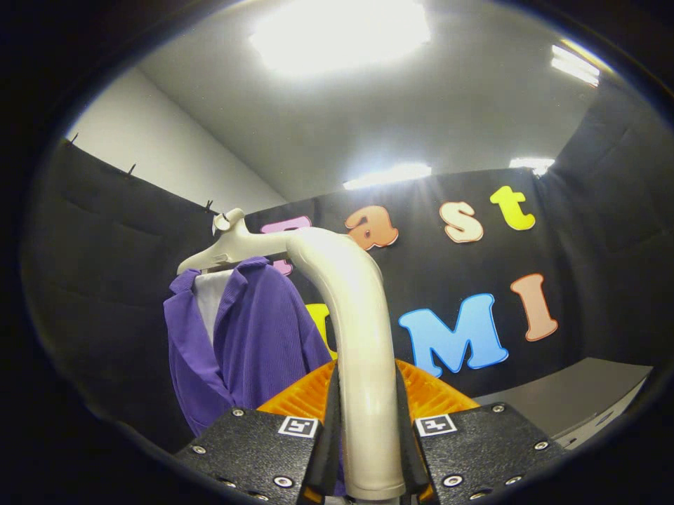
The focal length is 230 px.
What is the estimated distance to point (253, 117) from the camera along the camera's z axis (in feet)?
5.633

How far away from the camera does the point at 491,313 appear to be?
648mm

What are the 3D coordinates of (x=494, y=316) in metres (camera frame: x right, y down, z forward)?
(0.544, 0.257, 0.637)

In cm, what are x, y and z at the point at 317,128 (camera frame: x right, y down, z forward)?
(-23.1, -140.8, 196.4)

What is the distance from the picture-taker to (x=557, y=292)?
0.564 m

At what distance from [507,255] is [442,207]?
37.3cm

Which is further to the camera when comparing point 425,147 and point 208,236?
point 425,147

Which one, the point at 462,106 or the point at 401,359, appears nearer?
the point at 401,359

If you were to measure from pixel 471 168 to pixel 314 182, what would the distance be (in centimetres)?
207.3

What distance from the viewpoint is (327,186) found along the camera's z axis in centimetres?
300.1

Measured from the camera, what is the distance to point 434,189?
3.240 feet

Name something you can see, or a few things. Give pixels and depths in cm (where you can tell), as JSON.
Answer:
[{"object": "pale wall", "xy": [161, 151]}, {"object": "purple shirt", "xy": [253, 344], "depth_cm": 30.7}, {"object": "cream-coloured garment steamer", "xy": [359, 337], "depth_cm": 11.6}]

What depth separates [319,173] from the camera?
272.9cm

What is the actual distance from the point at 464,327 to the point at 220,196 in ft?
7.135

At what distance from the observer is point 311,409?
0.079m

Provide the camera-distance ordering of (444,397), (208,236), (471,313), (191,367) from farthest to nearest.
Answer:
(208,236) → (471,313) → (191,367) → (444,397)

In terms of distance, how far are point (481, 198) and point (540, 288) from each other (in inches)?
21.04

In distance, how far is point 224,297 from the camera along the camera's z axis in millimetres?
339
